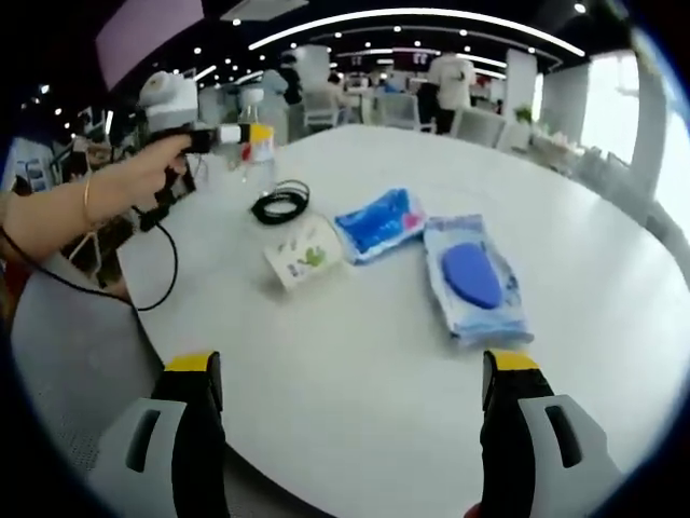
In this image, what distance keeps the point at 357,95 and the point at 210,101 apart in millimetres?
3195

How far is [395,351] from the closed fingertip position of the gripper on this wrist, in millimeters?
86

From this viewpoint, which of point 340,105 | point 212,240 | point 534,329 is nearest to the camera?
point 534,329

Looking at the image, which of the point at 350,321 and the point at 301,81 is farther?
the point at 301,81

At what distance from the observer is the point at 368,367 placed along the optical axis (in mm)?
189

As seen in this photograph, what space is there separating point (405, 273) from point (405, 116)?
235.8cm

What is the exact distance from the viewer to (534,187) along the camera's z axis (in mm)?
497

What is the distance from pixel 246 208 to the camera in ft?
1.382

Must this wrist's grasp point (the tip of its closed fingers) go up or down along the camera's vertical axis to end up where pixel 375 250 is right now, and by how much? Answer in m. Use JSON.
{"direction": "up", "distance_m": 0.061}

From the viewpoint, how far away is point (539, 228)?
0.341 meters

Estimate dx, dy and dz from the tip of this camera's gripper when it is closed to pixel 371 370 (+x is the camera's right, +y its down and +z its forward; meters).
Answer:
(0.008, 0.049, 0.059)

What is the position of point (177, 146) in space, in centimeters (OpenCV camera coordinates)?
(-19.2, -12.1, 17.9)

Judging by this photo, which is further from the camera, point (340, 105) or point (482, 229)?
point (340, 105)

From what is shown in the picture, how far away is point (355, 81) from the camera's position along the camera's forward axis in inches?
106.21

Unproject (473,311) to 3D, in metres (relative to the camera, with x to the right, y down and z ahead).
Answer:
(0.133, 0.061, 0.215)

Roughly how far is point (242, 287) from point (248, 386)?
5.19 inches

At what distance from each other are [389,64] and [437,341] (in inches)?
155.99

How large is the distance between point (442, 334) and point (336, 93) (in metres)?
3.102

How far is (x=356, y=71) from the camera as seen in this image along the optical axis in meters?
2.565

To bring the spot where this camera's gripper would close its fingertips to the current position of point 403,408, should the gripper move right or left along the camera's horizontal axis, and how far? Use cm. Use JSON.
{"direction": "right", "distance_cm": 3.4}

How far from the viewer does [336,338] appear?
214 mm

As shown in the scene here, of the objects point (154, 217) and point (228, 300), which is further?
point (154, 217)

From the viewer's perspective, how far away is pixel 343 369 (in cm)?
18.9

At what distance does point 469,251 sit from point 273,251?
0.814ft

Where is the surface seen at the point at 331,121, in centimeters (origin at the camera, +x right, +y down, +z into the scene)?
(-24.0, -174.7, 262.8)

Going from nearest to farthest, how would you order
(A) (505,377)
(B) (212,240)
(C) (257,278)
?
1. (A) (505,377)
2. (C) (257,278)
3. (B) (212,240)

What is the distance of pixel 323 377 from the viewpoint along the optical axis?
18.3cm
